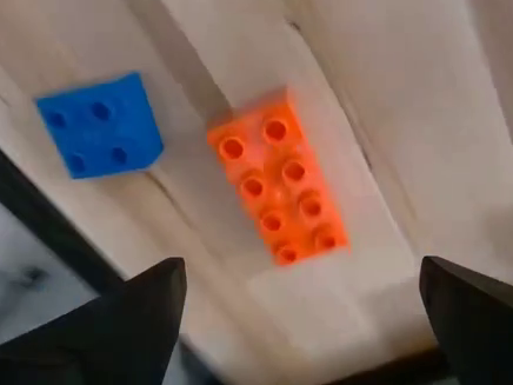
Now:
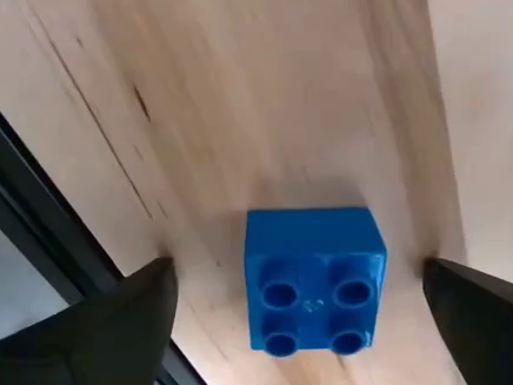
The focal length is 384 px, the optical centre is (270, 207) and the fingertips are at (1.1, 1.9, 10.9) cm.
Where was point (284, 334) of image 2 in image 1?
[71, 154]
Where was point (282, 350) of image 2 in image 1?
[78, 167]
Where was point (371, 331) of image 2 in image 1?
[136, 143]
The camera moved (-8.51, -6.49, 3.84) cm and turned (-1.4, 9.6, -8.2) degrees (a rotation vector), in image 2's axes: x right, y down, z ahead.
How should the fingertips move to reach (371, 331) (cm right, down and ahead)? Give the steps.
In image 1: (136, 143)
Lens distortion: small
Corrected for the turn = (136, 143) rotated by (1.4, -9.6, 8.2) degrees = (70, 103)
Disparity in x = 70 - 371 = -301 px
Pixels from centre = 70 - 270 = -200 px
Depth = (focal length * move right - pixels from centre * move ahead) / disparity = (384 * (-8.51) - (-200) * 3.84) / (-301) = (-3267.84 - (-768)) / (-301) = -2499.84 / (-301) = 8.3 cm
Right of the camera = (x - centre x) * depth / focal length = (371 - 270) * 8.3 / 384 = 2.2 cm
Down from the camera = (y - centre y) * depth / focal length = (331 - 207) * 8.3 / 384 = 2.7 cm
Offset = (right, down, depth) - fingertips = (2.2, 2.7, 8.3) - (1.1, 1.9, 10.9) = (1.1, 0.8, -2.6) cm
Between the fingers? maybe
